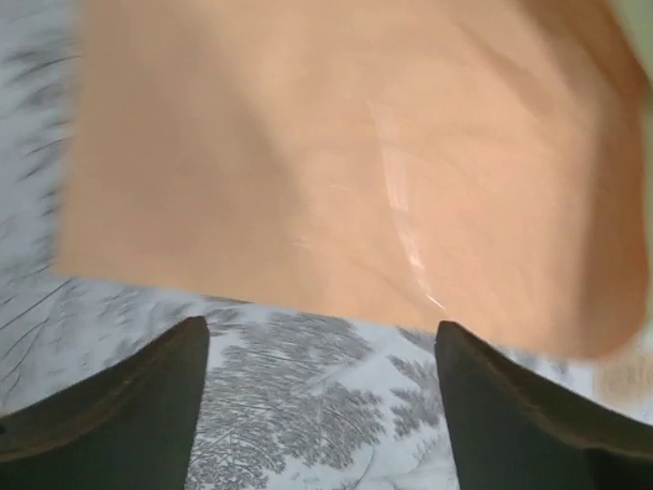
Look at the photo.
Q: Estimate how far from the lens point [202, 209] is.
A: 10.1 in
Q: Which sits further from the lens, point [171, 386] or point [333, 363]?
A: point [333, 363]
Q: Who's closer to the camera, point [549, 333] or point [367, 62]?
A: point [367, 62]
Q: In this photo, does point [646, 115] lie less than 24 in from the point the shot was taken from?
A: yes
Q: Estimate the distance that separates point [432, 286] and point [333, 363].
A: 2.6 in
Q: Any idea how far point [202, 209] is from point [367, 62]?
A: 4.1 in
